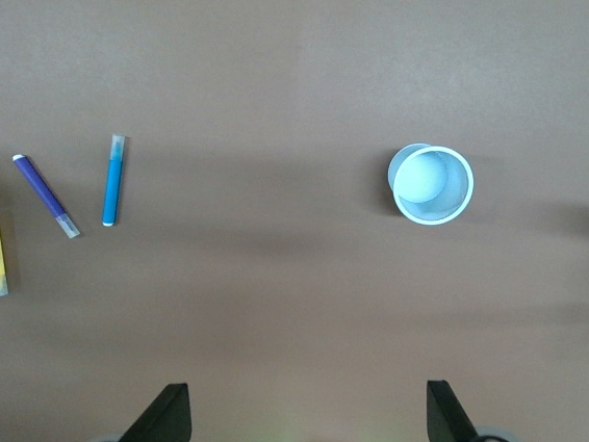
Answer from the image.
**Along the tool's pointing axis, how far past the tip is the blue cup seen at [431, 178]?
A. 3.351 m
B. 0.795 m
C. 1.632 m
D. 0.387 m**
D.

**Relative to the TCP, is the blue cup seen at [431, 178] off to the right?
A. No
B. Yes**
B.

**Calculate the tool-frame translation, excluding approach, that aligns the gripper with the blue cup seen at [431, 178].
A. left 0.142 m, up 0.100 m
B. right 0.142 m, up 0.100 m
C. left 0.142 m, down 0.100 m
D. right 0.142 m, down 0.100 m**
B.

